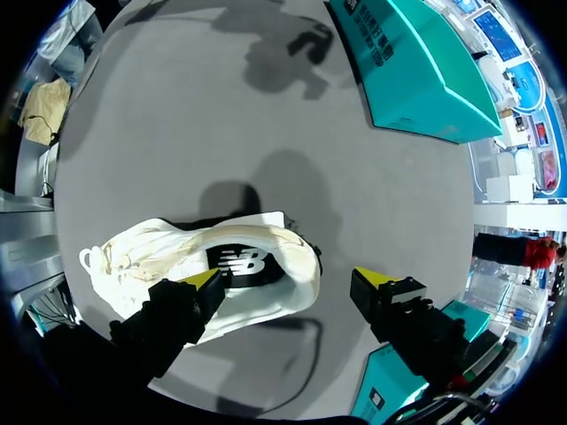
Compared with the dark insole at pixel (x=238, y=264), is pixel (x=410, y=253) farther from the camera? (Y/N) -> Y
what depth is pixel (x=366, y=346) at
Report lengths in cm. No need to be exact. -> 25
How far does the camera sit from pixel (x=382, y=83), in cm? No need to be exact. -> 20
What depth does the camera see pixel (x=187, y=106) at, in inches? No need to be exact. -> 8
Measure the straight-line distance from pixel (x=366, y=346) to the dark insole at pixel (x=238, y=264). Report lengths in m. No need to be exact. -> 0.29
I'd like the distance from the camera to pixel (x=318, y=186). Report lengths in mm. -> 232
